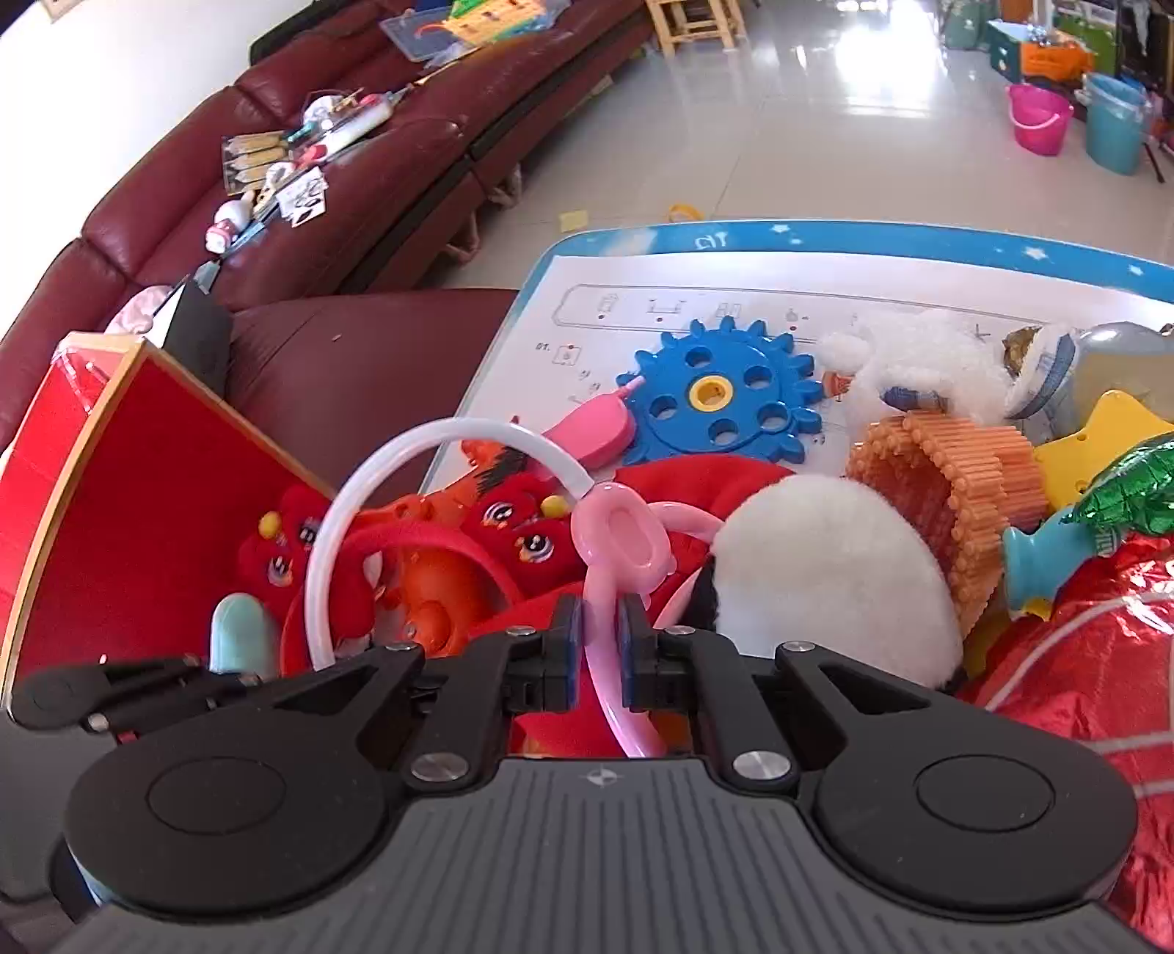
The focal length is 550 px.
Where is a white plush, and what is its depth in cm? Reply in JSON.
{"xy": [923, 352], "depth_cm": 20.1}
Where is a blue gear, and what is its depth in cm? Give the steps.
Pixel: (764, 419)
Opposite edges: (635, 390), (822, 388)
Apparent size = √((822 - 635)² + (390 - 388)²) = 187 px
Real size ≈ 10.6 cm
Distance = focal length · real size / apparent size = 550 · 10.6 / 187 = 31.2 cm
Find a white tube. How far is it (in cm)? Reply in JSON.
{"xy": [348, 505], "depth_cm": 14.9}
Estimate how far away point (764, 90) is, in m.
1.458
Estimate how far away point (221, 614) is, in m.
0.208
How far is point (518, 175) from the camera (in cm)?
146.9
